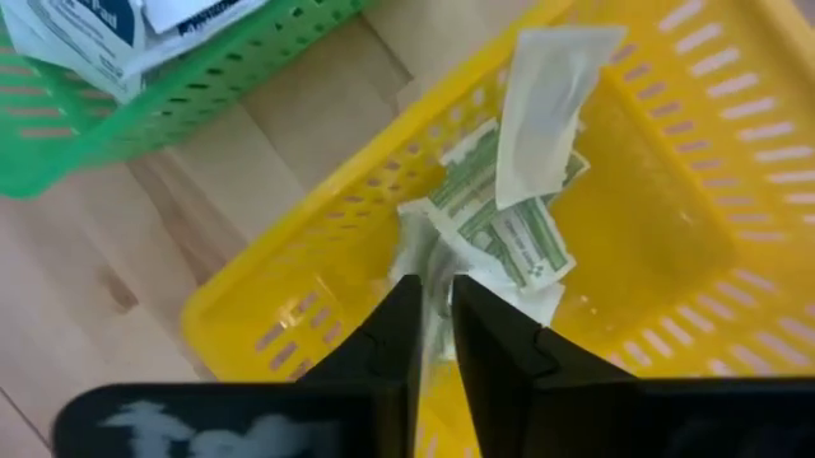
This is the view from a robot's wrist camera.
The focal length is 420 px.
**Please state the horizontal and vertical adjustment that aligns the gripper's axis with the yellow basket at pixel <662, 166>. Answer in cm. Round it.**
7 centimeters to the right / 3 centimeters up

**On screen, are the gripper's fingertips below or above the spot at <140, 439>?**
above

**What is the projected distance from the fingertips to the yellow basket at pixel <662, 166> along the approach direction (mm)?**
40 millimeters

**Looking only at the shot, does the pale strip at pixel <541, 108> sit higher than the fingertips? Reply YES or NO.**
YES

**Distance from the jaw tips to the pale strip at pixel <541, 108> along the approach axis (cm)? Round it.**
1 centimeter

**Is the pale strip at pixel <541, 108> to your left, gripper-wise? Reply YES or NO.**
NO

